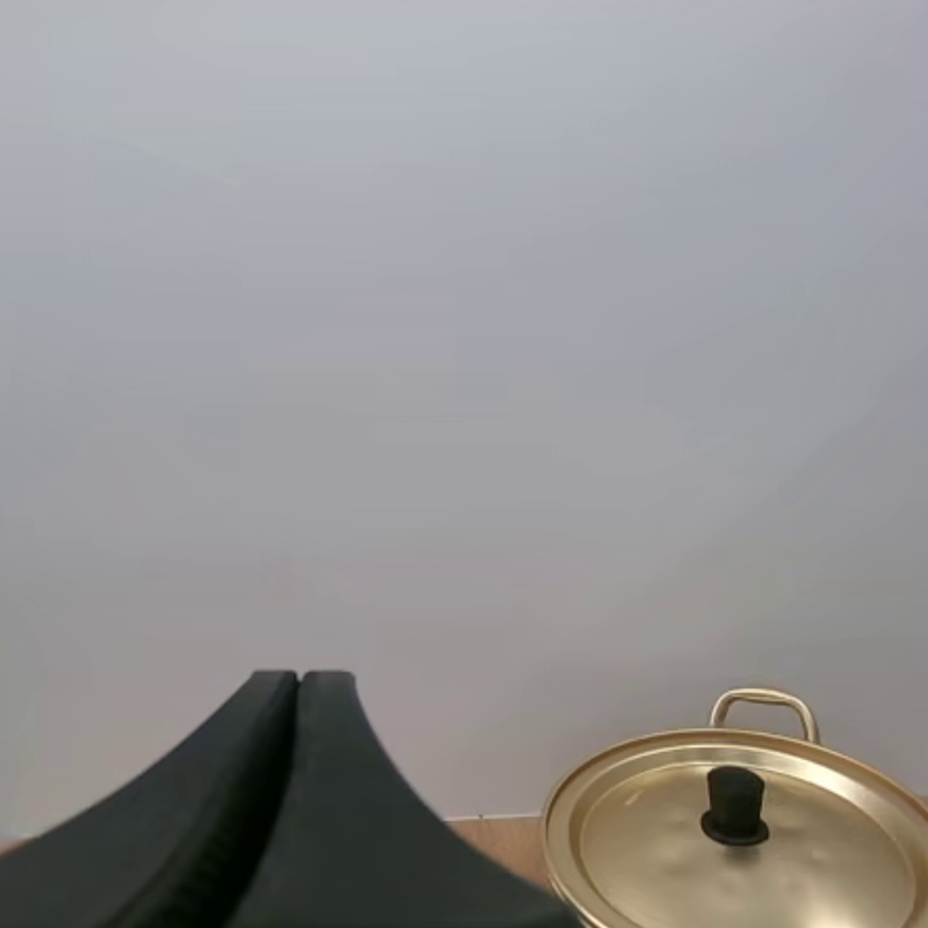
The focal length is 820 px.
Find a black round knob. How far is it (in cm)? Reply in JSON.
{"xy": [733, 819], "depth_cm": 34.8}
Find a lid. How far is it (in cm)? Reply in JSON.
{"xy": [756, 859], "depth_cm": 34.0}
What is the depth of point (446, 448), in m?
0.446
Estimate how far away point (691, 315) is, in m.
0.418
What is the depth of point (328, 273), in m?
0.420
